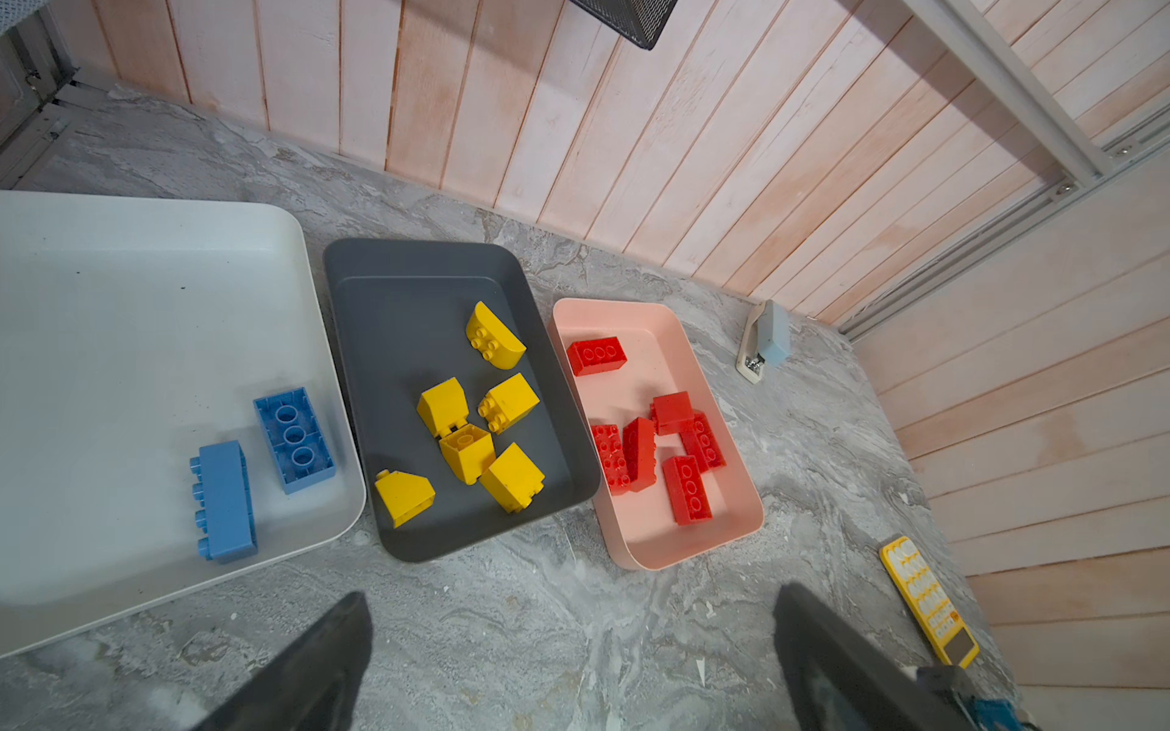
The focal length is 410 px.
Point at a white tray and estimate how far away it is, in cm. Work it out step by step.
Pixel: (127, 285)
Edges: (183, 200), (183, 595)
Size in pixels = 595 − 200 = 395 px
Physical size ≈ 26.8 cm
Depth = focal length × physical size / size in pixels = 410 × 26.8 / 395 = 27.8 cm
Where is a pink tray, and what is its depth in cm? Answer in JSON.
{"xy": [665, 329], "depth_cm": 54.0}
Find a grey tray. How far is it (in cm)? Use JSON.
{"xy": [392, 297], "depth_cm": 40.1}
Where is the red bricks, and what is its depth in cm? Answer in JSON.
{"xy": [596, 355], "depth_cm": 45.6}
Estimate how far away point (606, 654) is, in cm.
33.5
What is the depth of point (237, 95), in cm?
42.8
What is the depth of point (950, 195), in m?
0.642
